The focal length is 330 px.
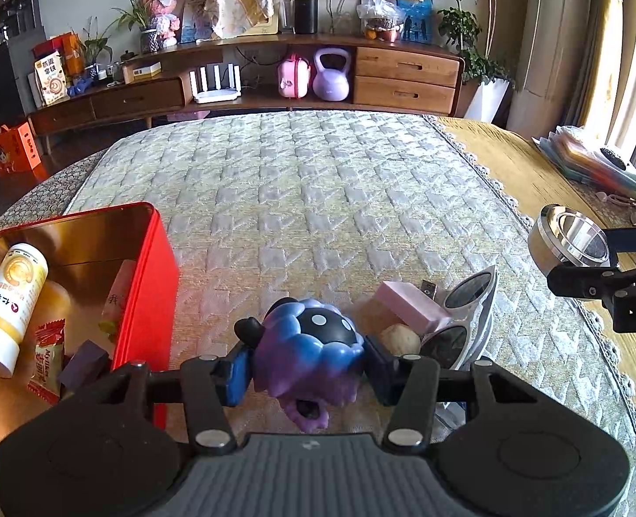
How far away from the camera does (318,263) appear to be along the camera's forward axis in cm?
25.6

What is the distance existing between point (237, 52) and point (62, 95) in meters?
1.145

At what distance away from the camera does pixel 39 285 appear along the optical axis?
19.6cm

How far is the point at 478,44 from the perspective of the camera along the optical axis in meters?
1.273

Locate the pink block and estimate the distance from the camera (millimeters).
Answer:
[405,306], 190 millimeters

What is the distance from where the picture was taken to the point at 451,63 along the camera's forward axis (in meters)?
1.261

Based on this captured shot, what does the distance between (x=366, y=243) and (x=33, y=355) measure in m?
0.289

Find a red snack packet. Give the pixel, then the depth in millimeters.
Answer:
[48,360], 151 millimeters

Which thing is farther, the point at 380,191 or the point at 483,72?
the point at 483,72

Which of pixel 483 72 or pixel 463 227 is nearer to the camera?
pixel 463 227

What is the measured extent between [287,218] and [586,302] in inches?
11.73

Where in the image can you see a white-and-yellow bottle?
(8,303)

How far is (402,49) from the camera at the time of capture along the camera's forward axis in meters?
1.245

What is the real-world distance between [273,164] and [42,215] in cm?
31.3

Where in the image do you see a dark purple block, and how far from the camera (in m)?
(82,363), 0.160 m

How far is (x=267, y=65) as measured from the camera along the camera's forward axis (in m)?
1.576

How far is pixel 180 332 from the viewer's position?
207 mm

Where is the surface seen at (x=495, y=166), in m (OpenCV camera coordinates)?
(0.248, -0.129, 0.399)

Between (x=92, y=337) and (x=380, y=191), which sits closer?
(x=92, y=337)

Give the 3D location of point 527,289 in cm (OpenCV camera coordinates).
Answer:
(18.0, 2.6, 24.0)

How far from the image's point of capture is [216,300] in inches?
8.94
